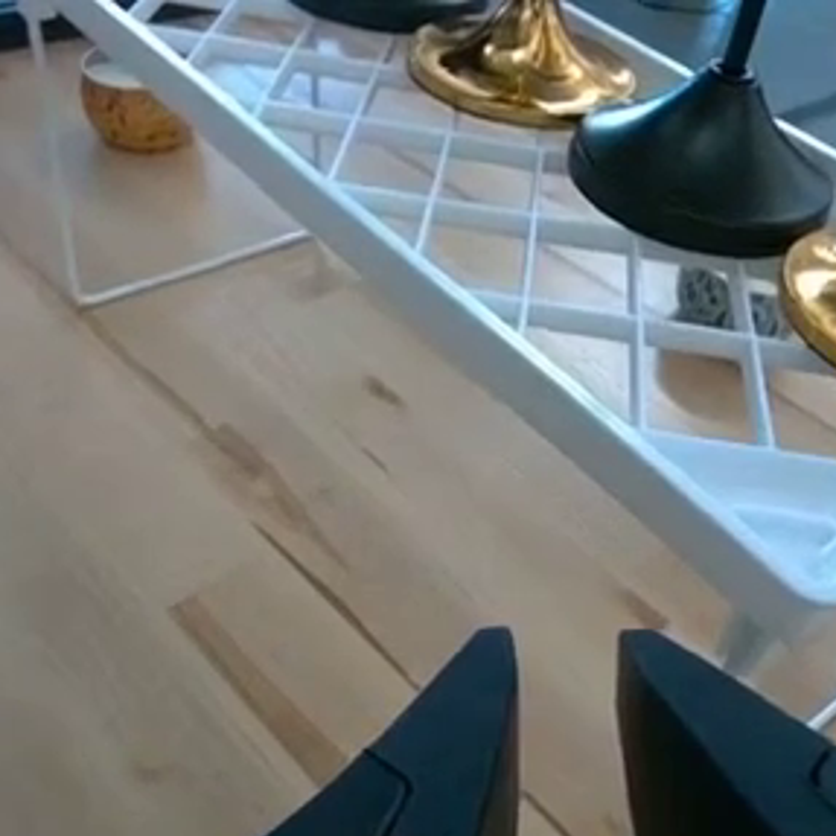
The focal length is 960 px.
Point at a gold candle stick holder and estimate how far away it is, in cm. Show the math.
Position in the image: (505, 68)
Opposite edges: (409, 64), (624, 64)
Span in pixels = 624 - 409 = 215 px
Actual span ≈ 6.3 cm
Depth = focal length · actual span / span in pixels = 960 · 6.3 / 215 = 28.1 cm
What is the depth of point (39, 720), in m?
0.28
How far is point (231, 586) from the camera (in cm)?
32.0
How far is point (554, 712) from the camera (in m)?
0.30
